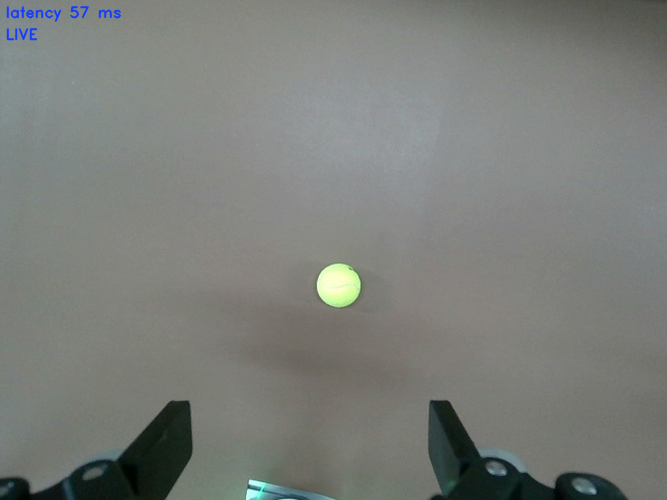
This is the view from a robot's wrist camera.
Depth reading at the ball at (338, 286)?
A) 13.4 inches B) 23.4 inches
B
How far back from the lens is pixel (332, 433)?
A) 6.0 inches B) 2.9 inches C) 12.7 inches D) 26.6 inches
D
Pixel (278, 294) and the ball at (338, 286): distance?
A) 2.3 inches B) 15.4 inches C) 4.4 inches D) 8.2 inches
C
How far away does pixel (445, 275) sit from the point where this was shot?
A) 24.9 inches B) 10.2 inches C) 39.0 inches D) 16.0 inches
A
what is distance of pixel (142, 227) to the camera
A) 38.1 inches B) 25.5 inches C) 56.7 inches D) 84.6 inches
B
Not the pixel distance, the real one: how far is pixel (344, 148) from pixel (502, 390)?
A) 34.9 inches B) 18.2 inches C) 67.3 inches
B
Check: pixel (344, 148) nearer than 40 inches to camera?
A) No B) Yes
B
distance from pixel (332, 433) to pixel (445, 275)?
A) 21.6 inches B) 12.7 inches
B
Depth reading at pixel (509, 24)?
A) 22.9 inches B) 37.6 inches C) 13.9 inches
A
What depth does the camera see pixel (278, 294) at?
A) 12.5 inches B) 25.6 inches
B
